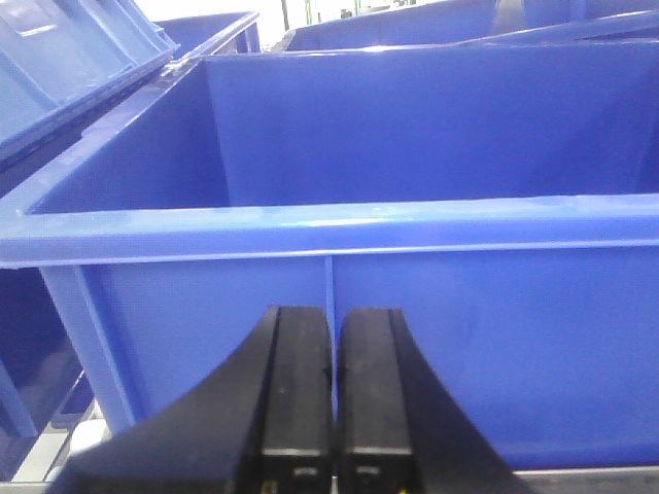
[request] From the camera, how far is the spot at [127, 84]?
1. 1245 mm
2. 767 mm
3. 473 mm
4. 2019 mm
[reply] 3
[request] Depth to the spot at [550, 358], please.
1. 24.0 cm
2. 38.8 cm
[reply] 1
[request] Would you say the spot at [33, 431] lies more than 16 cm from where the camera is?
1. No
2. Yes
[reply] 2
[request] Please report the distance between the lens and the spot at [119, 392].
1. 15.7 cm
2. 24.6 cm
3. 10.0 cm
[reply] 2
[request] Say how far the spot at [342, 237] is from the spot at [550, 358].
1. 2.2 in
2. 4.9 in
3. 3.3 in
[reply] 2
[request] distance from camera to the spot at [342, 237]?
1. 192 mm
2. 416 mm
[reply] 1
